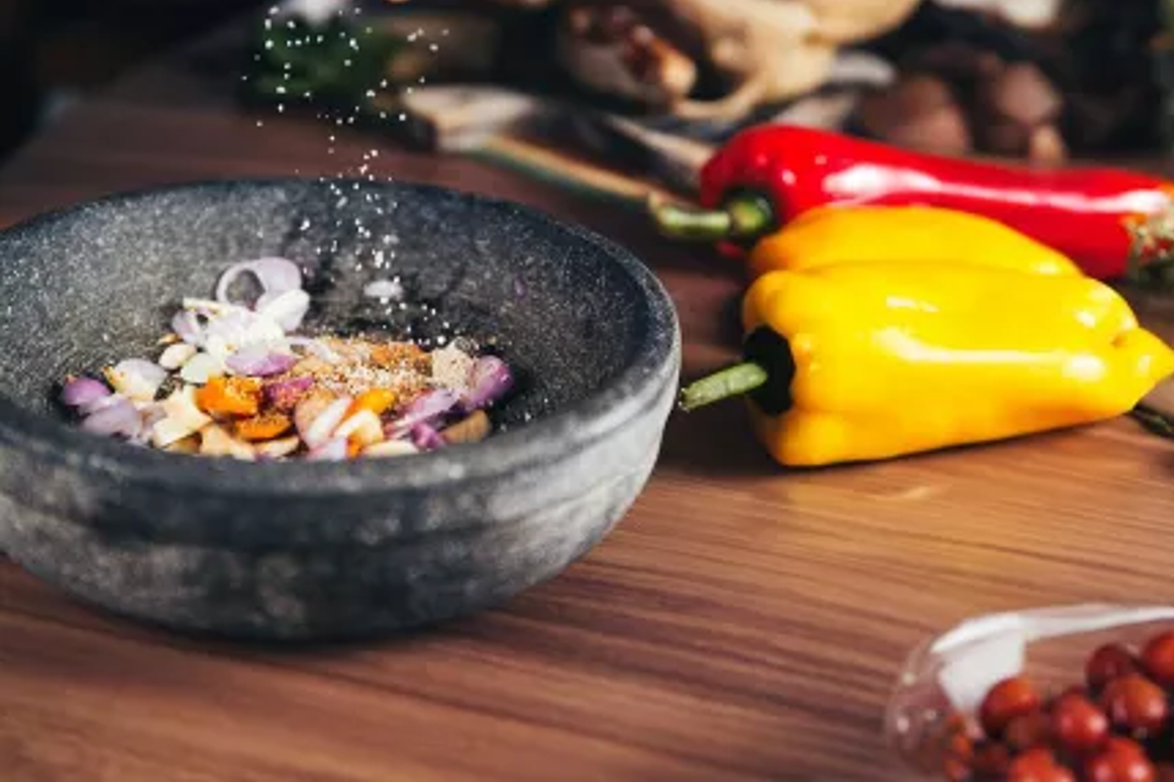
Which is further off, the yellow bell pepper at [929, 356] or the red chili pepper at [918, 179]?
the red chili pepper
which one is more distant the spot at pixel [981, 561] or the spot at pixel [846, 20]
the spot at pixel [846, 20]
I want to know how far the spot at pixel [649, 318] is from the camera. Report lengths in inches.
33.9 in
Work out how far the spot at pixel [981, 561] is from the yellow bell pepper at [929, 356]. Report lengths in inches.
3.1 in
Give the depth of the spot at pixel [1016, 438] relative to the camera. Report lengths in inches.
38.2 in
